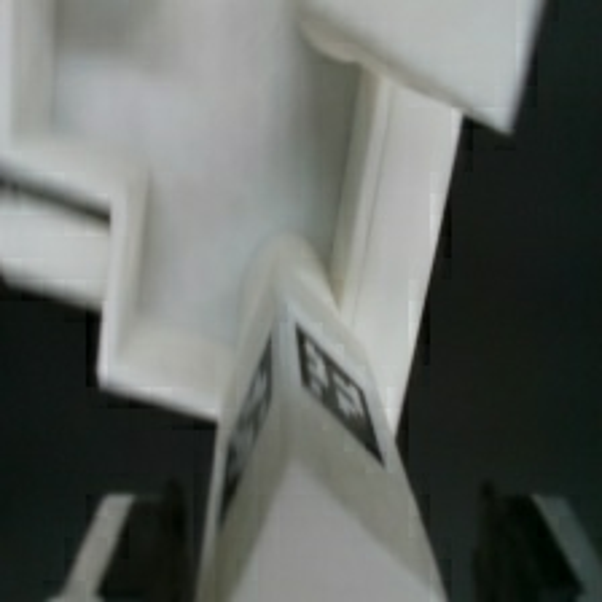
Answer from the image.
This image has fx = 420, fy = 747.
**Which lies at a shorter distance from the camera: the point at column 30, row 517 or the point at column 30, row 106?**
point at column 30, row 106

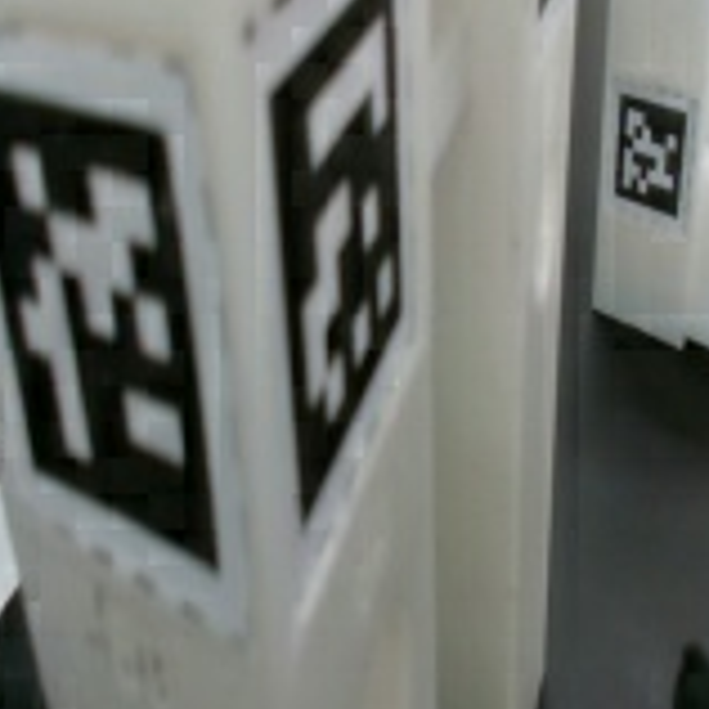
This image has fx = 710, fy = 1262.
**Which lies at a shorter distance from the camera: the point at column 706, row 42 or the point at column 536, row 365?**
point at column 536, row 365

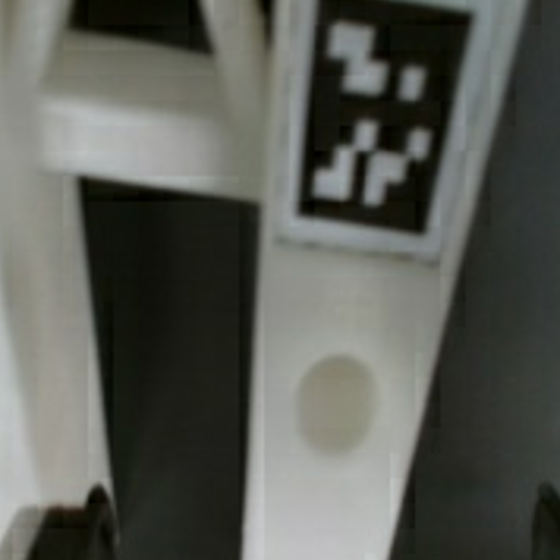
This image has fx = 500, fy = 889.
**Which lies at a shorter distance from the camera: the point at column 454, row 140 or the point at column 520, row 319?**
point at column 454, row 140

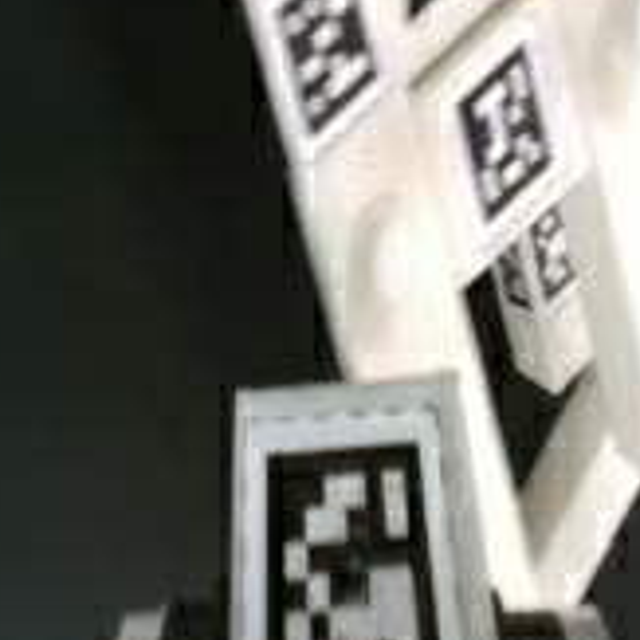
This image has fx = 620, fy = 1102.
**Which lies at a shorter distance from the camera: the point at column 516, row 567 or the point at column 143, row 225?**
point at column 516, row 567

